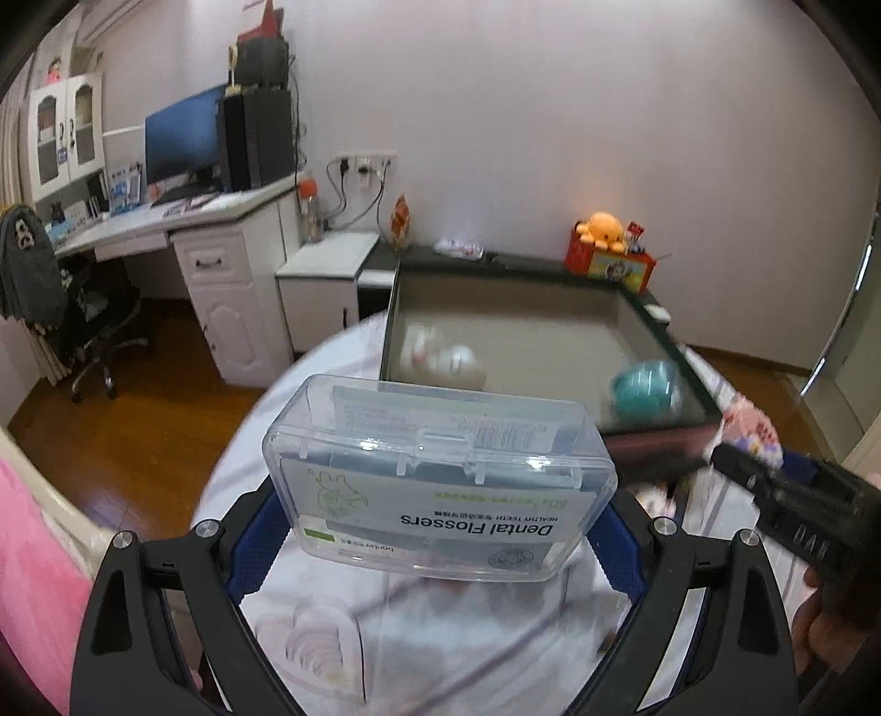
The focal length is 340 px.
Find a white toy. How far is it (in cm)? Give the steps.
Position in the image: (427, 364)
Opposite edges: (401, 351), (481, 364)
Apparent size = sqrt((481 - 401)^2 + (364 - 351)^2) = 81 px
True size: about 5.9 cm
Depth = focal length * true size / apparent size = 340 * 5.9 / 81 = 24.8 cm
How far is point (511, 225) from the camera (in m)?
1.283
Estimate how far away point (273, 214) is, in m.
0.982
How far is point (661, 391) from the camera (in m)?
0.237
